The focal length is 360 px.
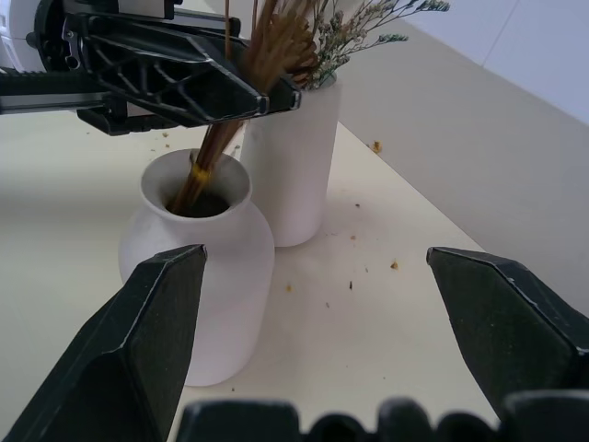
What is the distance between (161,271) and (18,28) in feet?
0.410

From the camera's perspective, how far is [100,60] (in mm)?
120

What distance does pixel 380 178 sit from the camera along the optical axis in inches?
16.26

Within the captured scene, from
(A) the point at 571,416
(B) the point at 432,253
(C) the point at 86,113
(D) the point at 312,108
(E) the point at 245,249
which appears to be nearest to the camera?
(A) the point at 571,416

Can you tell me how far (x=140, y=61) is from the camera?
111 mm

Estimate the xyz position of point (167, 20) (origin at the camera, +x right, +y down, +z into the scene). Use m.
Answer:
(-0.047, -0.076, 0.138)

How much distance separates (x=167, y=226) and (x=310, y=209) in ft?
0.537

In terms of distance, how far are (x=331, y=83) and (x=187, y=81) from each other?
0.475 feet

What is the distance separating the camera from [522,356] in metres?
0.067

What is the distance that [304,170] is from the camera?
0.265 metres

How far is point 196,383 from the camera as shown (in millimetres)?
226

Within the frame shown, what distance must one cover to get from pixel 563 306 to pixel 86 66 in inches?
5.90

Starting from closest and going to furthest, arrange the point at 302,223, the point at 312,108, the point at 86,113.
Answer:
the point at 86,113, the point at 312,108, the point at 302,223

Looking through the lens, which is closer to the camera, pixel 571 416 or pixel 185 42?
pixel 571 416

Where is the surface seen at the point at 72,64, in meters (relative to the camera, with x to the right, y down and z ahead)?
(-0.078, -0.055, 0.128)

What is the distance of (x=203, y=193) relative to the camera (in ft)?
0.563

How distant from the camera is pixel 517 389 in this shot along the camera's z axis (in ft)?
0.224

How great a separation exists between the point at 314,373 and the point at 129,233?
0.510 ft

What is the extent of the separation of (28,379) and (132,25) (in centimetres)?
21.5

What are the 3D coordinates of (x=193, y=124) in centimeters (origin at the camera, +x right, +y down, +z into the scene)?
(-3.1, -3.1, 11.6)

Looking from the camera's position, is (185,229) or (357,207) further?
(357,207)

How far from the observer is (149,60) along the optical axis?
0.356 feet

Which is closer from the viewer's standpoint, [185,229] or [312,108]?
[185,229]
